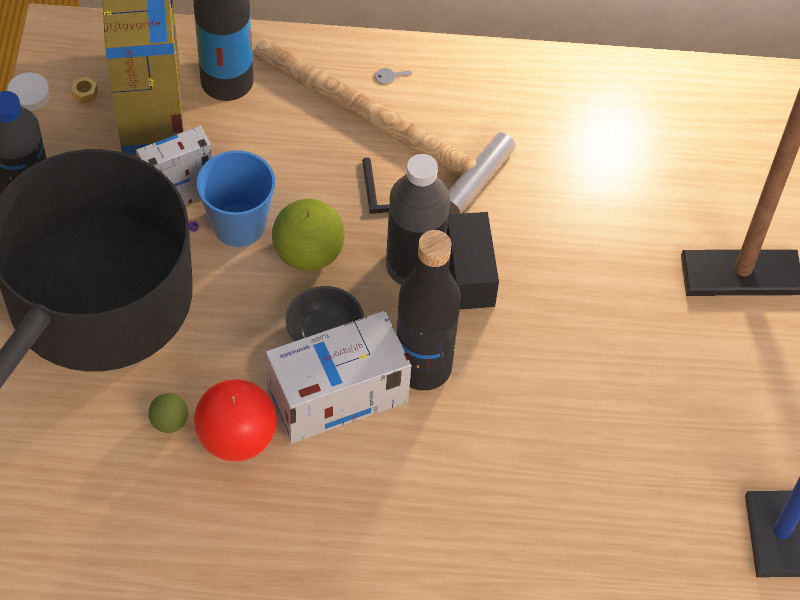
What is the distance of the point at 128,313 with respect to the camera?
1.790 m

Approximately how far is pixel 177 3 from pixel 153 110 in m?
0.574

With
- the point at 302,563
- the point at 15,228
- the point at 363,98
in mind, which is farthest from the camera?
the point at 363,98

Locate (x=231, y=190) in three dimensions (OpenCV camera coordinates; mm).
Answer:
(-181, -117, 1965)

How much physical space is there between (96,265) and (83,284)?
2.6cm

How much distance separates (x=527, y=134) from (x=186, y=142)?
1.282ft

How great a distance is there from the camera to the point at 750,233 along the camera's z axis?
1882 mm

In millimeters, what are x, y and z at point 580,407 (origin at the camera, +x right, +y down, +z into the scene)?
(184, 110, 1872)

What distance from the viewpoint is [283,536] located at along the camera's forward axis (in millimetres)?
1787

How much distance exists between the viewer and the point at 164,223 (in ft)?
6.360

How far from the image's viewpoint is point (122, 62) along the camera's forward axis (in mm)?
1865

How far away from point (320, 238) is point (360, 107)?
208mm

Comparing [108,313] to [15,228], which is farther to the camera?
[15,228]

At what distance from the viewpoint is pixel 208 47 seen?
1982 millimetres

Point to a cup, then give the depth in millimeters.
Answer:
[236, 196], 1974 millimeters

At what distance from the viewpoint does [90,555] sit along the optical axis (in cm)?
176.9

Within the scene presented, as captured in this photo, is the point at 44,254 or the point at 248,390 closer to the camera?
the point at 248,390

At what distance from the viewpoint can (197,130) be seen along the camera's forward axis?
6.299 ft
